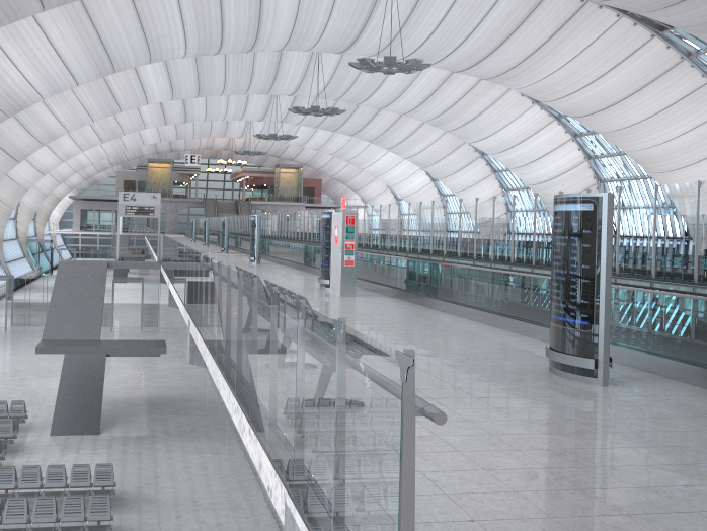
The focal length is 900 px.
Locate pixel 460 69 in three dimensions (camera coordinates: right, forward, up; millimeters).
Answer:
(6482, 54272, 11899)

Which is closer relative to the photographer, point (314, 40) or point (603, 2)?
point (603, 2)

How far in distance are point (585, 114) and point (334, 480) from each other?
54.3m

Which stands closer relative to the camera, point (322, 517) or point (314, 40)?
point (322, 517)

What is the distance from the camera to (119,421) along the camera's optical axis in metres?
29.1

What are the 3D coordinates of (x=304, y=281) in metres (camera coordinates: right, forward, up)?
(-1.34, 24.37, -0.42)

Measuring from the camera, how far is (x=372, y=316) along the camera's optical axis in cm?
1508

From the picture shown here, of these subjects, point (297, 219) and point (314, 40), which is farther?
point (314, 40)

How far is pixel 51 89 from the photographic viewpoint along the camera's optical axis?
47.1 metres

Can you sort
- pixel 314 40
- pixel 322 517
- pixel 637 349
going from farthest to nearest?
pixel 314 40
pixel 637 349
pixel 322 517

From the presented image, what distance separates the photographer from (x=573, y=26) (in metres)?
47.8

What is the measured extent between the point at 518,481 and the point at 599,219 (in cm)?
413

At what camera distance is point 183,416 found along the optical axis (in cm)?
3006

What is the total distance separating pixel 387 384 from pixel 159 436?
25.3 metres

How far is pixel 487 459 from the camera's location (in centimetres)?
587

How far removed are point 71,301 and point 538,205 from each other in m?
17.8

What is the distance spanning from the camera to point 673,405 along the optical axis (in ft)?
26.1

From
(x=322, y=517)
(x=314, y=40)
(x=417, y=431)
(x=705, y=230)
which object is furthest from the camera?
(x=314, y=40)

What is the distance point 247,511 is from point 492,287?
921 centimetres

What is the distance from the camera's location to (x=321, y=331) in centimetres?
421

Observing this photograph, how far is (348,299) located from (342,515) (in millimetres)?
14867

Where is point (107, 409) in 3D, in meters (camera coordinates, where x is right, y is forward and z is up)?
(-8.41, 30.74, -4.93)

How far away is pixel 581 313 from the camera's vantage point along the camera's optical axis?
29.6 feet
